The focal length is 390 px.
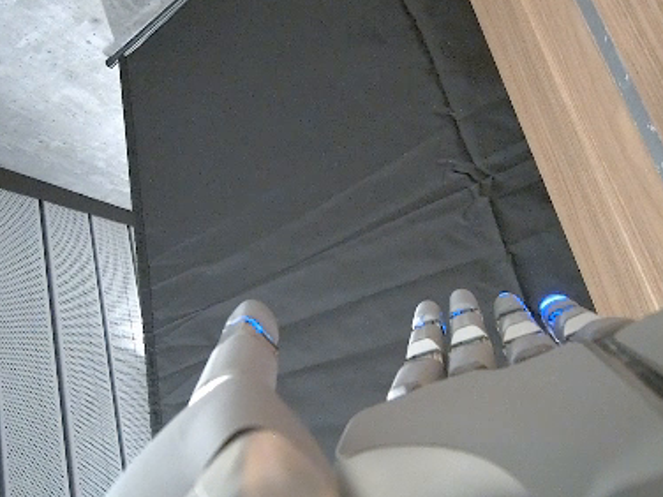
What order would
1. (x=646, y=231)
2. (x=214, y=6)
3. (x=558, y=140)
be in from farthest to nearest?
(x=214, y=6) > (x=558, y=140) > (x=646, y=231)

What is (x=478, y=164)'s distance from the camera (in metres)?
0.615

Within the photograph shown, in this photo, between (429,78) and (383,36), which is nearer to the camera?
(429,78)

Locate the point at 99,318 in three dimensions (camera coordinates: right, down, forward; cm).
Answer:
(-93.8, 26.7, 167.1)

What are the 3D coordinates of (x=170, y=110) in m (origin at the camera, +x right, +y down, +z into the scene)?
(-0.396, -0.313, 1.031)

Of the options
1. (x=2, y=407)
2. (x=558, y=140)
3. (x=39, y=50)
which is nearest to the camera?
(x=558, y=140)

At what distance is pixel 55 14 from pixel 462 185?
1.135 meters

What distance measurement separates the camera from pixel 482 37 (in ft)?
2.108

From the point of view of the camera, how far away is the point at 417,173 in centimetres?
66.7

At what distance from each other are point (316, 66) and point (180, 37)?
46.0 centimetres

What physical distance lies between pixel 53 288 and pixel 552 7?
5.830ft

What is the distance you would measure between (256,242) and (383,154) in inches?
12.10

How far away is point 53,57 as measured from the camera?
1210mm

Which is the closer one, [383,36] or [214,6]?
[383,36]

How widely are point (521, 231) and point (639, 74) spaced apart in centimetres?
36.1

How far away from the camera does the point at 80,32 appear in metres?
1.156

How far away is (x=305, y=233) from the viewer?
0.765m

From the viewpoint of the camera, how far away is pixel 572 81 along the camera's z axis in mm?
325

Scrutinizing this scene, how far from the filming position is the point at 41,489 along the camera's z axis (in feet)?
4.234

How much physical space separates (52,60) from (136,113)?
0.353m

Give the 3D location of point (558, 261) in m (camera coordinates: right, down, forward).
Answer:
(0.327, 0.018, 0.536)

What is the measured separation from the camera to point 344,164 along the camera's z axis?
0.746 m
